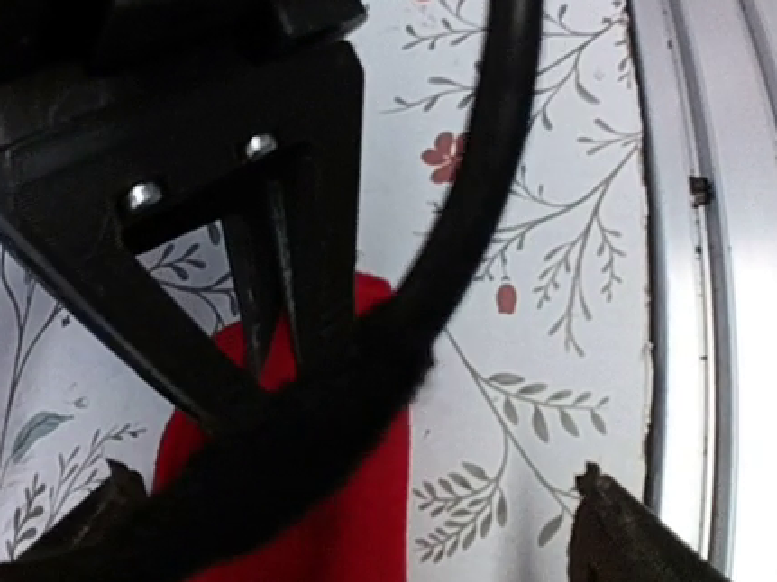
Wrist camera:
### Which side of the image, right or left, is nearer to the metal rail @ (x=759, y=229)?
Right.

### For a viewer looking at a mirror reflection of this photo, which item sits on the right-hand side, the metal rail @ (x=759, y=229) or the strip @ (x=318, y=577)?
The strip.

